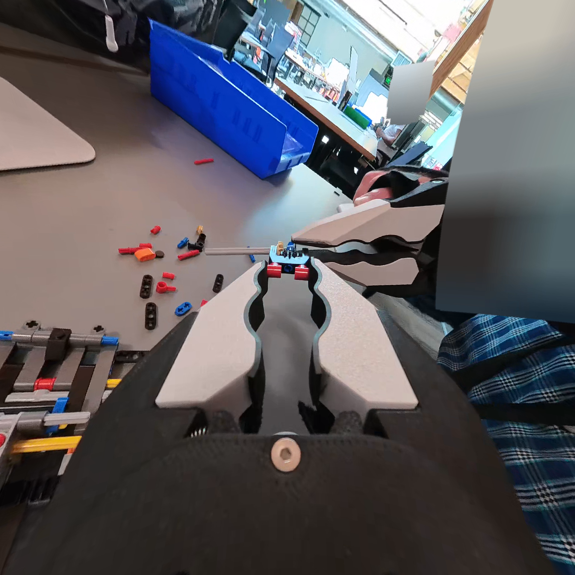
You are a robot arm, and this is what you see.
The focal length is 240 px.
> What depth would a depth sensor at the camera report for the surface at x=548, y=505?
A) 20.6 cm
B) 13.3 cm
B)
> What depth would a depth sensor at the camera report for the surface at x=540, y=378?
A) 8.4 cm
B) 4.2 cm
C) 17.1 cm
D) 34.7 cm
C)
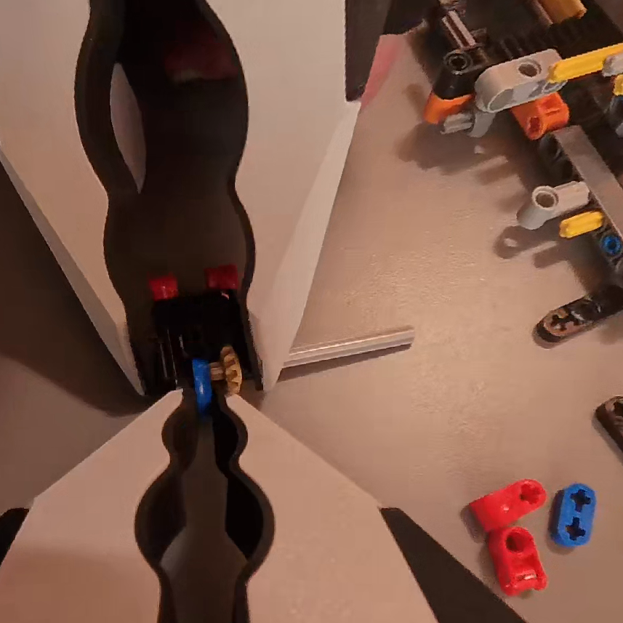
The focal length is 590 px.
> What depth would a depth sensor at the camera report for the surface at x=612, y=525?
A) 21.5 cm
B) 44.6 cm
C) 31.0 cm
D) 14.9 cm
D)
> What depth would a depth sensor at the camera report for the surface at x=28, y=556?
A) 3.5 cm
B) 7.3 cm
B)
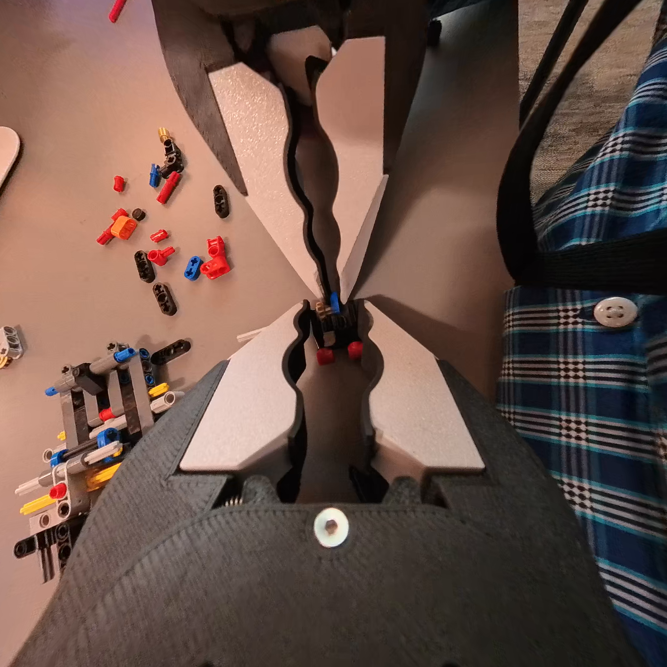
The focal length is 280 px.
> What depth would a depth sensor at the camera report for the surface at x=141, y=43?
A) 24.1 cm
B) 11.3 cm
A)
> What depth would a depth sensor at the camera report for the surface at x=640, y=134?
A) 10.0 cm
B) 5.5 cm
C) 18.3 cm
A)
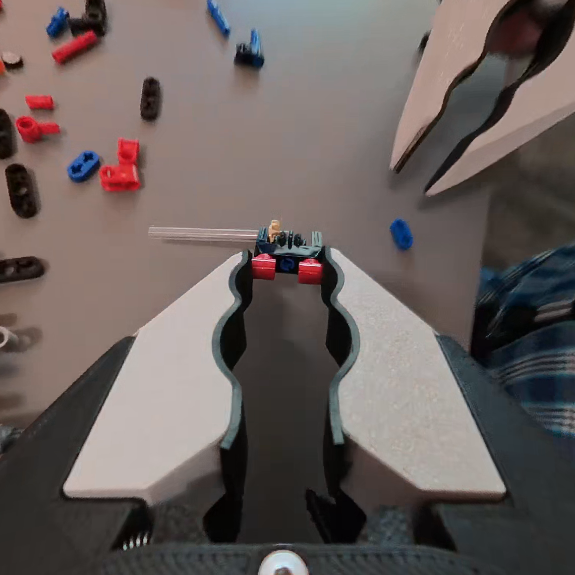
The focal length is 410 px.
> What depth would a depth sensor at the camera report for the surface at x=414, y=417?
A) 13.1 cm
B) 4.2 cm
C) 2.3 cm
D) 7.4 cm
D)
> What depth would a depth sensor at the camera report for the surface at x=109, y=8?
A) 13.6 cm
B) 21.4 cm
B)
